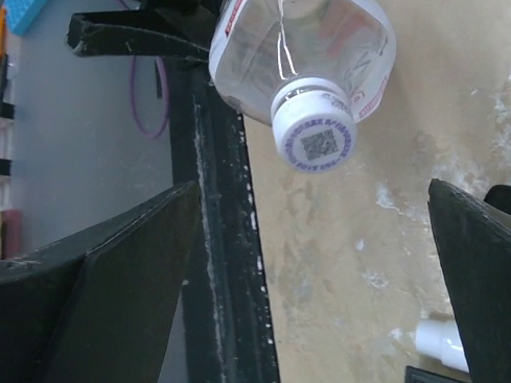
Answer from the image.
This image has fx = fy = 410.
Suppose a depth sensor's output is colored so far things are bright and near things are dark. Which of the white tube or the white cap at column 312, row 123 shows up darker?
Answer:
The white cap.
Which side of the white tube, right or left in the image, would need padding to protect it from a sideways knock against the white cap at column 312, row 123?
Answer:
Left.
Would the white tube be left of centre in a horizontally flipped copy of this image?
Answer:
Yes.
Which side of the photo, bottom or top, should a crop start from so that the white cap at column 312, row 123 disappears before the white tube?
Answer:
Top.
